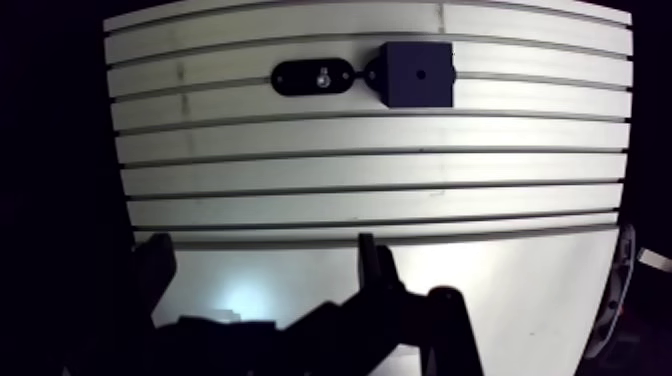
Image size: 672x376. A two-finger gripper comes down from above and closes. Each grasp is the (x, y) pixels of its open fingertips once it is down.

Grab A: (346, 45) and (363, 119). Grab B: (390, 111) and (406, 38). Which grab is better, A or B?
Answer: B

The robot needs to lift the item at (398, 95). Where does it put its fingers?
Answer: [[406, 36], [409, 112]]

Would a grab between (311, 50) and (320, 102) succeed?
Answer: Yes

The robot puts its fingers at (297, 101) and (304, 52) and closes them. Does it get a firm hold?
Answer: Yes

